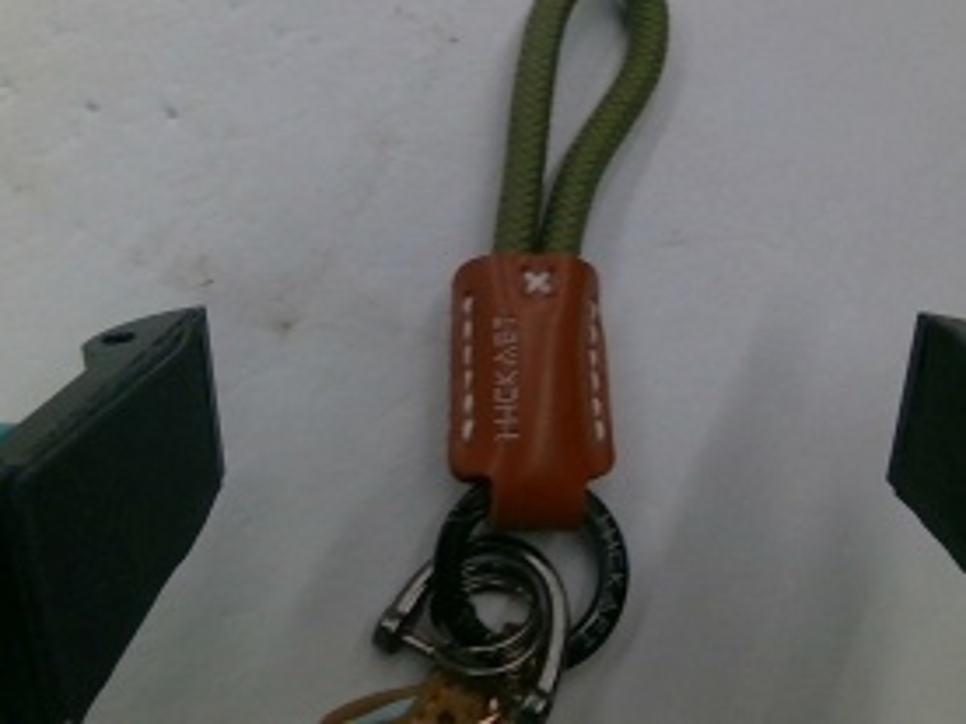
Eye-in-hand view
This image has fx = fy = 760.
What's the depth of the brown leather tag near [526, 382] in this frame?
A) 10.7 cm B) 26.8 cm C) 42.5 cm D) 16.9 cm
A
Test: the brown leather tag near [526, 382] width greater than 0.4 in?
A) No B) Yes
B
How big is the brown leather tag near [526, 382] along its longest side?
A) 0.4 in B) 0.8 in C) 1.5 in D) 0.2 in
C
